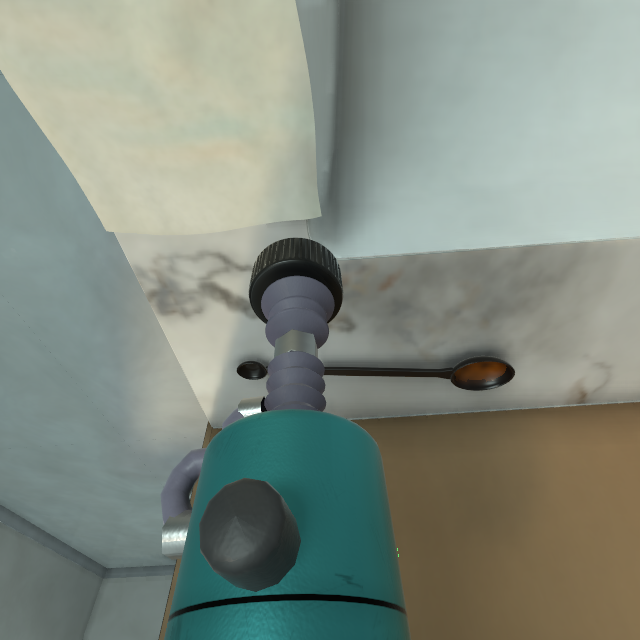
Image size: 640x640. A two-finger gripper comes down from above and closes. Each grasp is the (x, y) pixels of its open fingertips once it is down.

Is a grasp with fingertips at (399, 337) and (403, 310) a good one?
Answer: No

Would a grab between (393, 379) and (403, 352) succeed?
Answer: Yes

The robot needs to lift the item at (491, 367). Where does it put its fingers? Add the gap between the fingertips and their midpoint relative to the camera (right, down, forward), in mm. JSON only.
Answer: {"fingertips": [[418, 381], [425, 347]], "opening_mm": 43, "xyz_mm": [85, 38, 304]}

